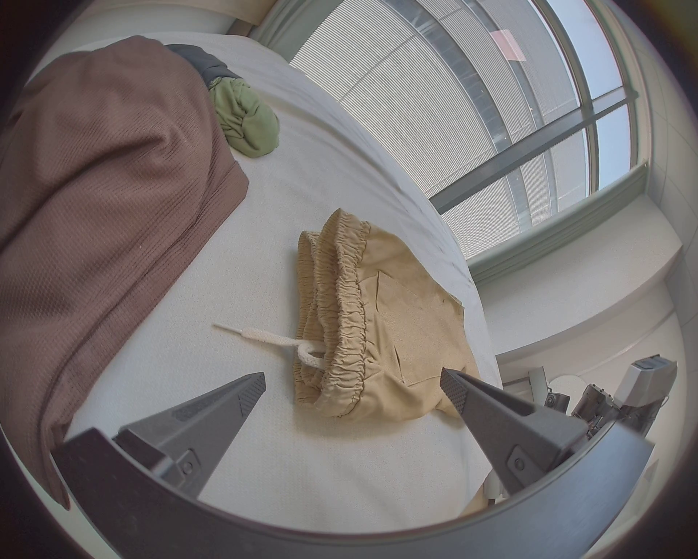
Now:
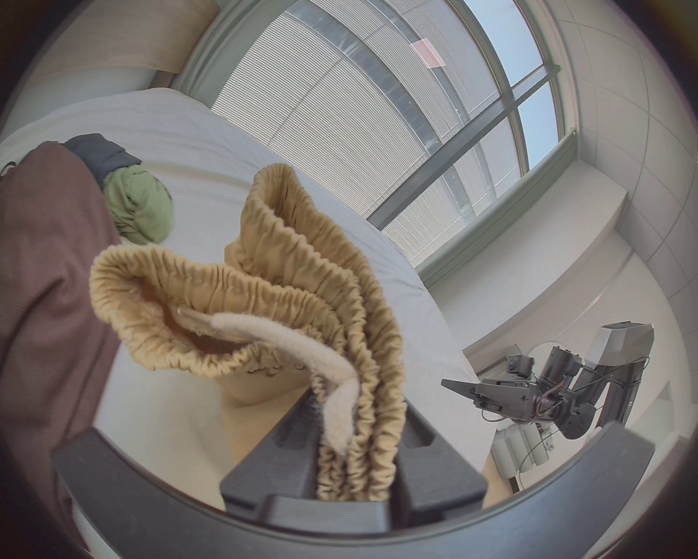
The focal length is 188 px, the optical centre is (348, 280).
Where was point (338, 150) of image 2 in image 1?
[409, 128]
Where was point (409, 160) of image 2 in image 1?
[478, 151]
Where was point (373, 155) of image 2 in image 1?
[443, 139]
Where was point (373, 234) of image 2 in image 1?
[434, 214]
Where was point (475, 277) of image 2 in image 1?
[520, 287]
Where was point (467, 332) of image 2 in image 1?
[498, 341]
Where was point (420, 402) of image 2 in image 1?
hidden
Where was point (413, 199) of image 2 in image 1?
[476, 191]
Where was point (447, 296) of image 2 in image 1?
[491, 298]
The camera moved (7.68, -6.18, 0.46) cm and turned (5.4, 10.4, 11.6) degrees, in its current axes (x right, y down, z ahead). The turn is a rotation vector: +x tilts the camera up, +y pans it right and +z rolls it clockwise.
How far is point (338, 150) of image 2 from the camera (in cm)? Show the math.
In image 1: (409, 128)
Lens distortion: too large to triangulate
Estimated depth ≈ 106.2 cm
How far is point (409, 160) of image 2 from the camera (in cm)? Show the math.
In image 1: (478, 151)
Lens distortion: too large to triangulate
Estimated depth ≈ 121.2 cm
